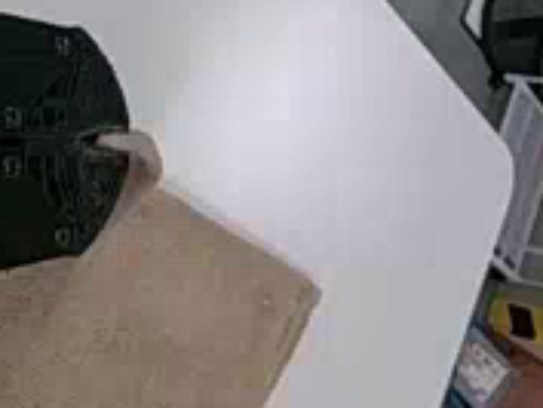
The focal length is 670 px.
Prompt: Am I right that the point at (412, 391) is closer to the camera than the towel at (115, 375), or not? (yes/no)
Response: no

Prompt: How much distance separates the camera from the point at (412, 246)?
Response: roughly 48.5 centimetres

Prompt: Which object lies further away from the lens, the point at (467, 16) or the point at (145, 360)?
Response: the point at (467, 16)

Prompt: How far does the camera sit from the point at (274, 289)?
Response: roughly 39.7 centimetres

